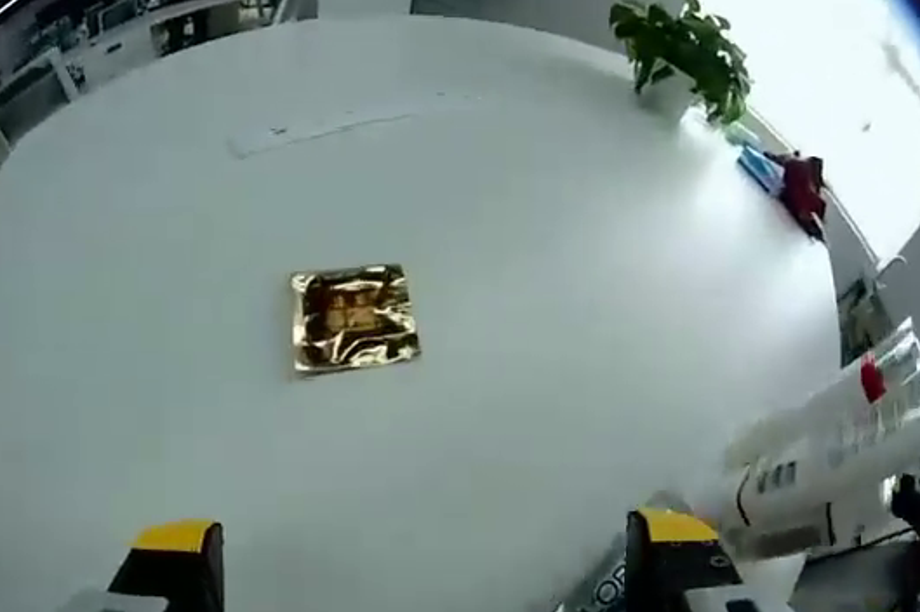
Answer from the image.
[request] Not the length, the width: how wide is the small gold wrapper? Roughly is fine. Answer in a sentence.
[reply] Width-wise, the small gold wrapper comes in at 6 cm.
[request] I'd like the distance from the camera to the small gold wrapper. Roughly is fine. Answer in a sentence.
[reply] In camera coordinates, the small gold wrapper has a depth of 19 cm.
